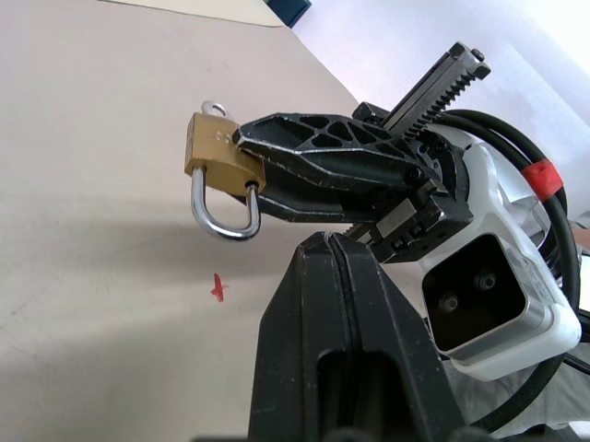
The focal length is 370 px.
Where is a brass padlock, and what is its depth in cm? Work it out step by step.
Position in the image: (216, 163)
Opposite edges: (184, 168), (263, 173)
Apparent size = sqrt((263 - 184)**2 + (173 - 168)**2) = 79 px
True size ~ 2.2 cm
Distance from the camera = focal length * true size / apparent size = 370 * 2.2 / 79 = 10.3 cm
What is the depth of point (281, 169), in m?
0.115
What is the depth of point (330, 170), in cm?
10.8
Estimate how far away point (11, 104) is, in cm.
16.6
